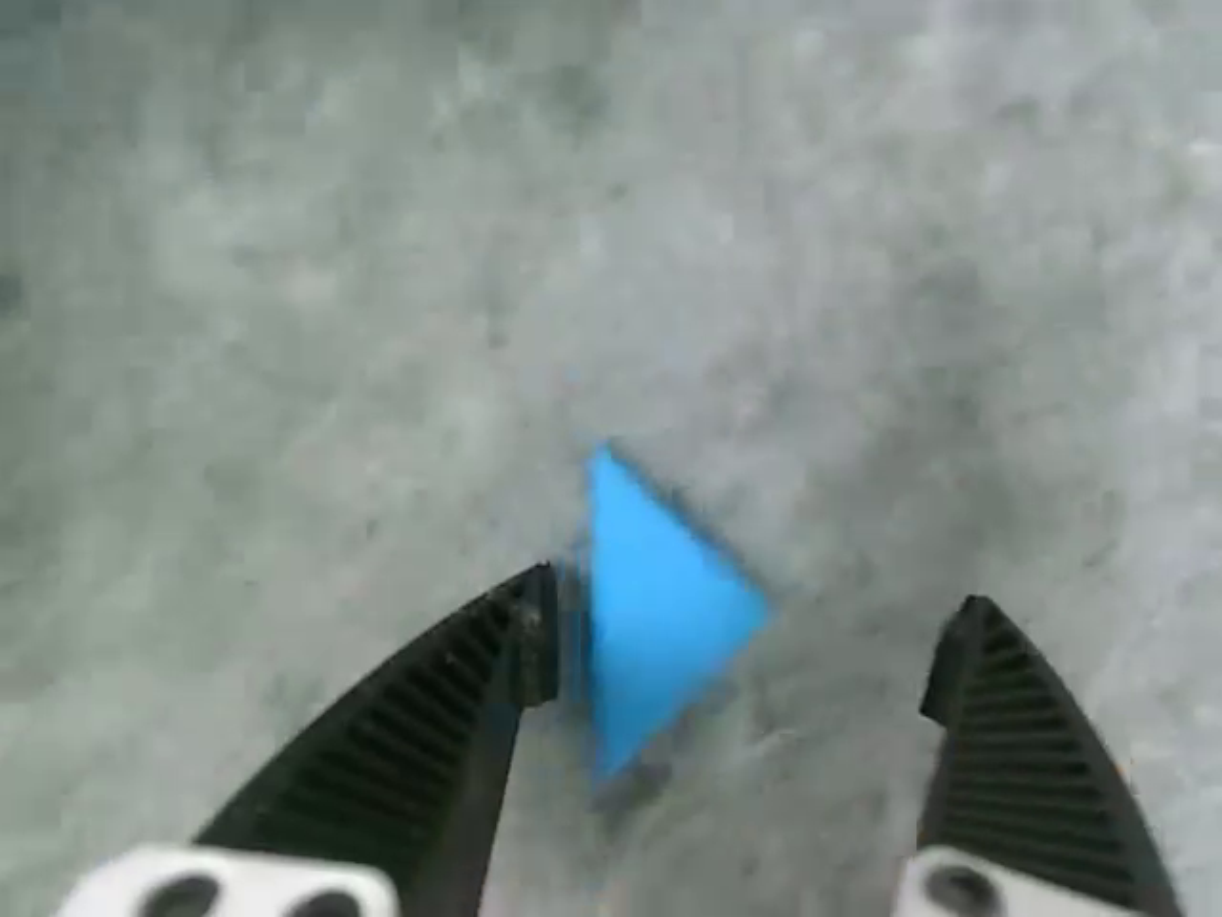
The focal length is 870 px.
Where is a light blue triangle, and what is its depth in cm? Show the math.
Position in the image: (650, 602)
Opposite edges: (589, 611), (766, 611)
Apparent size = 766 - 589 = 177 px
True size ≈ 2.6 cm
Distance = focal length × true size / apparent size = 870 × 2.6 / 177 = 12.8 cm
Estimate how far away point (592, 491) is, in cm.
12.5
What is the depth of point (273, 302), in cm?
11.4
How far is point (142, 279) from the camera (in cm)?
11.0
